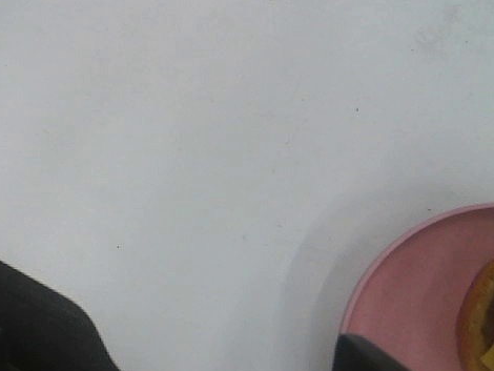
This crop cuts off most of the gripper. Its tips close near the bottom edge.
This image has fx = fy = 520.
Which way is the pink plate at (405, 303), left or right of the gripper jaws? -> right
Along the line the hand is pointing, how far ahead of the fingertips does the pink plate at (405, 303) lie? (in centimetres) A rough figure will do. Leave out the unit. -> 19
